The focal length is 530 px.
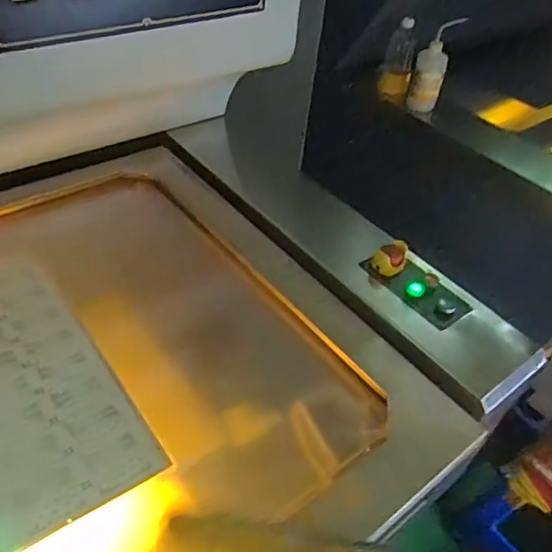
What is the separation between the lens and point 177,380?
1.066 m

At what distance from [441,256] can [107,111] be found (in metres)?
1.058

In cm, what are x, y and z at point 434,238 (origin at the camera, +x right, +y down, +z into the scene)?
(48.0, -11.3, 159.9)

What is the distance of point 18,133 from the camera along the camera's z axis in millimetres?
1052

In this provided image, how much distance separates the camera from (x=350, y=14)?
149.3 cm

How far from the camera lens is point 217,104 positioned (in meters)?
1.188

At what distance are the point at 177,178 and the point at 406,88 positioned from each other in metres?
0.723

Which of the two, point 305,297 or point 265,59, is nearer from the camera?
point 305,297

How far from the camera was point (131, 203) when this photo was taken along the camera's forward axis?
1.104m

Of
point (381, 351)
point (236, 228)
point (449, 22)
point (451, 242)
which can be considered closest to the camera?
point (381, 351)

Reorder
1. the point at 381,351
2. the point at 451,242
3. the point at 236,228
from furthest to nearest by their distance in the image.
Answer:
the point at 451,242 → the point at 236,228 → the point at 381,351

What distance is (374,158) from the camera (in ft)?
5.394

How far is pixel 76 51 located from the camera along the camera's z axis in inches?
39.37

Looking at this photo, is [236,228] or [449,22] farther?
[449,22]

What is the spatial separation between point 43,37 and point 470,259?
3.953 feet

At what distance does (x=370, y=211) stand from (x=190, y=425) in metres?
0.990

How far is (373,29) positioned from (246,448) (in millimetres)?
1147

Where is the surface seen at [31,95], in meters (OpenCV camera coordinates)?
(-0.468, -0.346, 1.015)

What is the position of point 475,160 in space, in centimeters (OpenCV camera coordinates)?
(53.3, -30.8, 141.2)

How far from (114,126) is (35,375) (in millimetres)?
589

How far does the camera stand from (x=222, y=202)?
1040mm

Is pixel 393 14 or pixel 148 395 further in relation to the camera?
pixel 393 14

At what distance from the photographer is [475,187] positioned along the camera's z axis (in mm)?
1442
